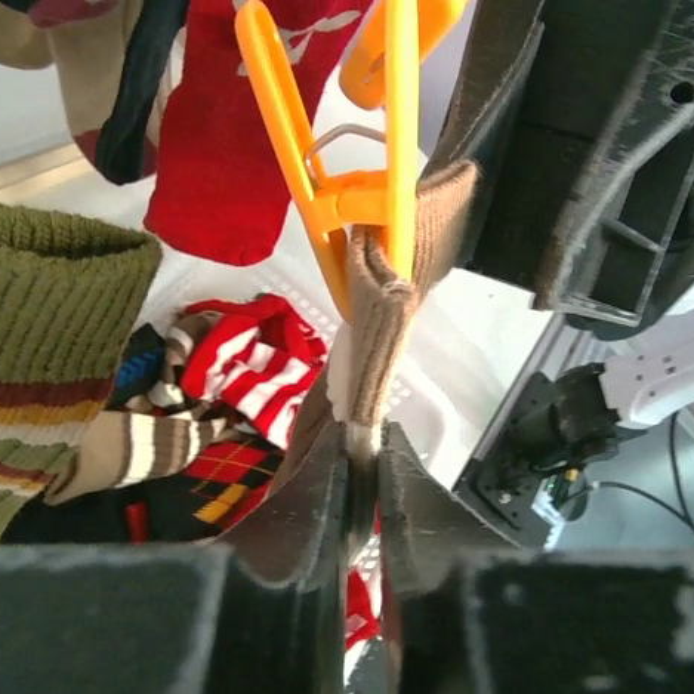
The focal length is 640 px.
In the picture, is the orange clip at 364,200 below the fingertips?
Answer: No.
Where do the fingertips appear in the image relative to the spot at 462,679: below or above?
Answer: Above.
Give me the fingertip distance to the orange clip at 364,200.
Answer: ~5.7 centimetres.
